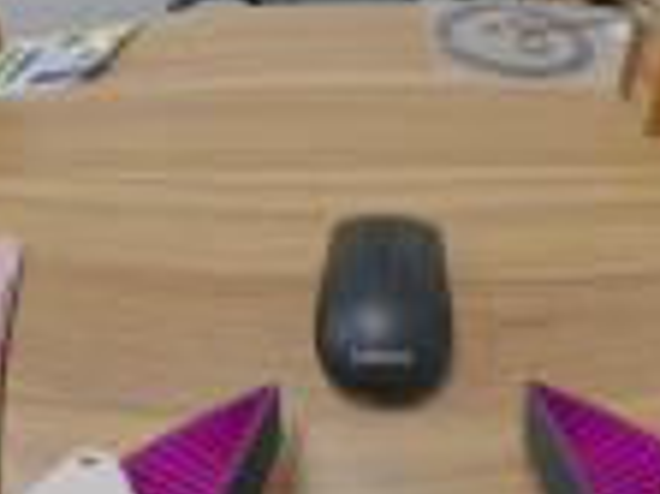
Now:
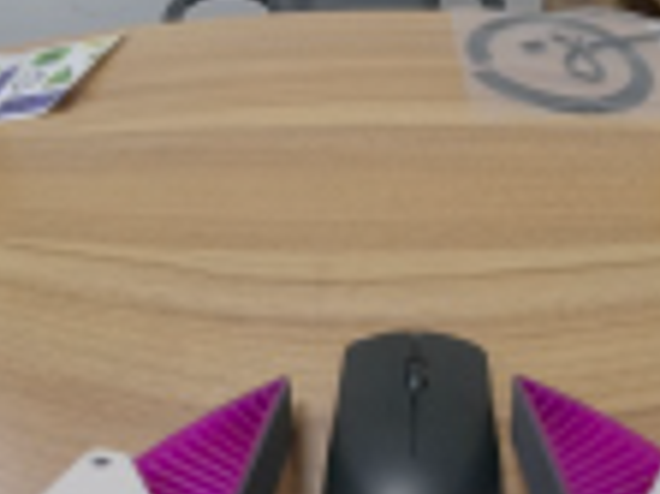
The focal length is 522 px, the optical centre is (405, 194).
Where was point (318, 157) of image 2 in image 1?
[312, 107]
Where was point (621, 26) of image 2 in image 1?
[570, 13]
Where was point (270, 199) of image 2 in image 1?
[274, 136]
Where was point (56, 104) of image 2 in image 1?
[84, 75]
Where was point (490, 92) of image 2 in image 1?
[452, 62]
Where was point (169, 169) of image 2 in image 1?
[191, 118]
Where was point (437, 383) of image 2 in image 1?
[401, 244]
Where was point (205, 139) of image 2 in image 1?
[219, 97]
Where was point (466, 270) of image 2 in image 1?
[427, 181]
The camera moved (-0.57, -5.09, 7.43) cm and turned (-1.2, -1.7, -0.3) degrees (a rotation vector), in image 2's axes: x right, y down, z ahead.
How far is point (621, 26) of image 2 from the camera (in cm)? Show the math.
In image 1: (570, 13)
Lens distortion: too large to triangulate
Estimated depth: about 45.1 cm
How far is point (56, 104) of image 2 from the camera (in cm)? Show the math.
In image 1: (84, 75)
Lens distortion: too large to triangulate
Estimated depth: about 35.4 cm
